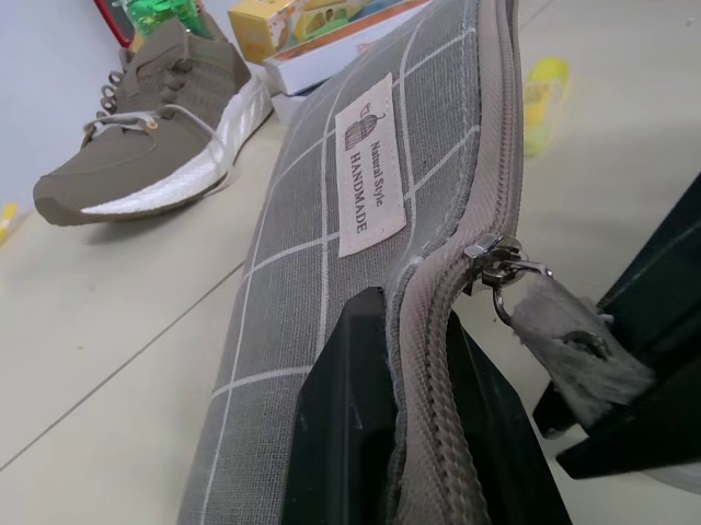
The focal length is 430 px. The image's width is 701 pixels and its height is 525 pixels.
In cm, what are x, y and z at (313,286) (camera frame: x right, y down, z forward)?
(-0.9, 0.6, 11.8)

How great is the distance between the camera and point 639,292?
0.193 feet

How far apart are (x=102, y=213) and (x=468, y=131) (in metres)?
0.266

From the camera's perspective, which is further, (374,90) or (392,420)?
(374,90)

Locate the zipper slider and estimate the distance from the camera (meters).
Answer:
(493,257), 0.072 meters

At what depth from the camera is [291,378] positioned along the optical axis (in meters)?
0.107

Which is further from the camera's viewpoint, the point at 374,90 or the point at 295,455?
the point at 374,90

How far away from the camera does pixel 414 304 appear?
0.223ft

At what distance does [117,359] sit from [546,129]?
25.0 cm

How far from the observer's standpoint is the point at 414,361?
0.208ft

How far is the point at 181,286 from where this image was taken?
23.9 centimetres

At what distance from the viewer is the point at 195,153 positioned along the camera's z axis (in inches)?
12.67

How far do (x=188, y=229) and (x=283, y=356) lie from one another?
20.9 cm

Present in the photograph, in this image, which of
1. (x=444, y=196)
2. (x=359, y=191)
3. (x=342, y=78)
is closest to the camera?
(x=444, y=196)

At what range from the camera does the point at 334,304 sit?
110mm

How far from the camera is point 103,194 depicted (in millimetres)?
285

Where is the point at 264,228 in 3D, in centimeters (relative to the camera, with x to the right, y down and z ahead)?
(-2.9, -1.3, 15.2)

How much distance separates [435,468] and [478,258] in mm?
33
